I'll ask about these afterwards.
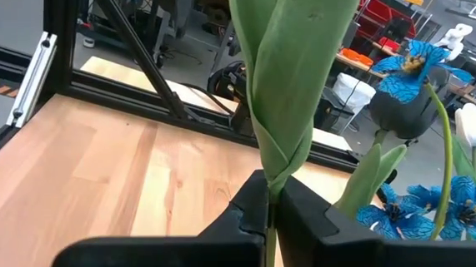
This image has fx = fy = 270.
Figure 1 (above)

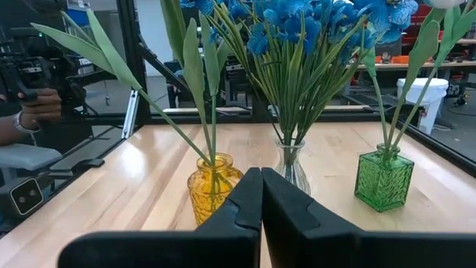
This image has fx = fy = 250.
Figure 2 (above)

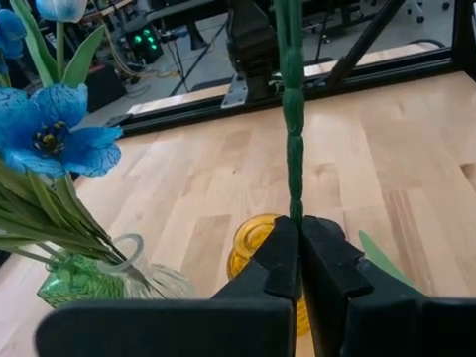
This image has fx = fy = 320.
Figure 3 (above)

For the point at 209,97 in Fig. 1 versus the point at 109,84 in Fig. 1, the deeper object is the point at 209,97 in Fig. 1.
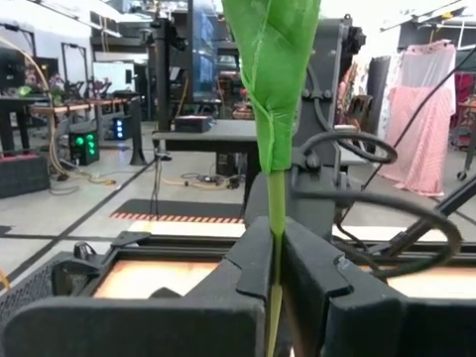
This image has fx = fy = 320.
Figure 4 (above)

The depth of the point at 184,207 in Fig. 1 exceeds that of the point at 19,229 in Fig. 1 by 11cm.
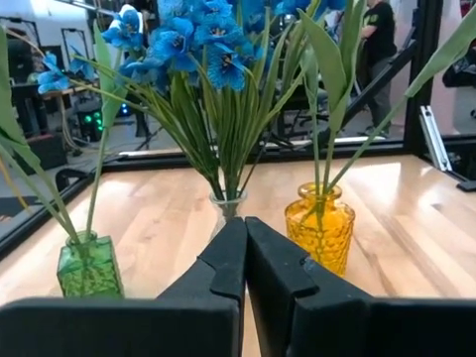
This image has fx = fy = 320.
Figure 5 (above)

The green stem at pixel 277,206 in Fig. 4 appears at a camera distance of 10cm.
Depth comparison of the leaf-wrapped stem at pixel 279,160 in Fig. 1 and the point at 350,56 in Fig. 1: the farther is the point at 350,56 in Fig. 1.
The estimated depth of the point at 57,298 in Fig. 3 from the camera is 30cm.
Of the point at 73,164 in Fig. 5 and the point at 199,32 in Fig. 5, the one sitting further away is the point at 73,164 in Fig. 5.
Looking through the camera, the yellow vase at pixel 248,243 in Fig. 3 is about 24cm away.
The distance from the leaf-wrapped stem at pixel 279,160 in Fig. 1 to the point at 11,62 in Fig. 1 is 59cm.
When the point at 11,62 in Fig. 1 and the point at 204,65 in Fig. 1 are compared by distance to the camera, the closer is the point at 11,62 in Fig. 1.
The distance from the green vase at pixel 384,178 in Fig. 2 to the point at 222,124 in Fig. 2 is 50cm.
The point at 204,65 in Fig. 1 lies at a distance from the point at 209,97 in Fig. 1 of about 261cm.
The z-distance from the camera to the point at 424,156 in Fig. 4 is 365cm.
